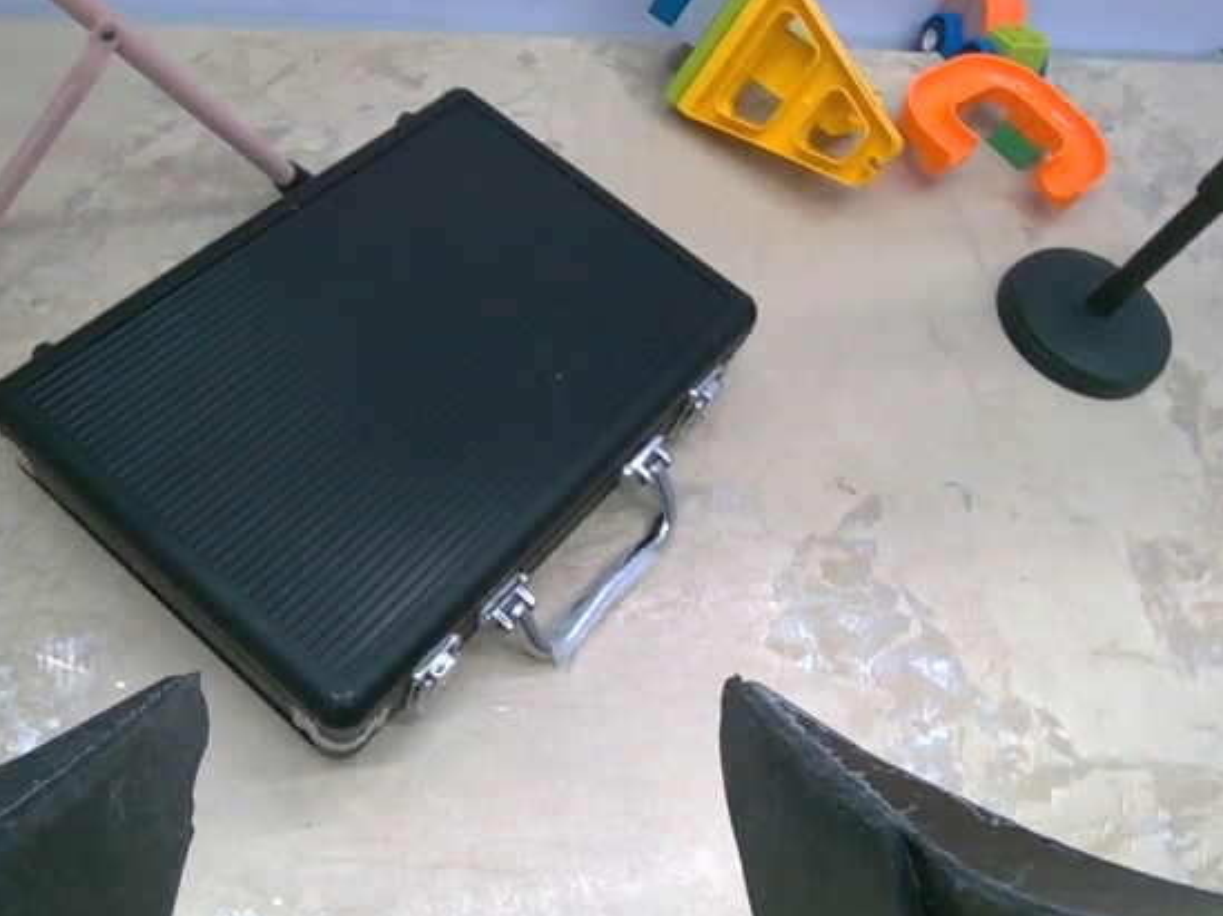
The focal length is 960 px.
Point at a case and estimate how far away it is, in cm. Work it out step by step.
Pixel: (350, 413)
Opposite edges: (229, 234), (614, 601)
Size in the image = √((614 − 229)² + (601 − 234)²) = 532 px
Physical size ≈ 24.4 cm
Distance = focal length × physical size / size in the image = 960 × 24.4 / 532 = 44.0 cm
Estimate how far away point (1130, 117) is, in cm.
71.6
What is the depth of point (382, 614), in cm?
36.7
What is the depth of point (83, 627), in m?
0.409
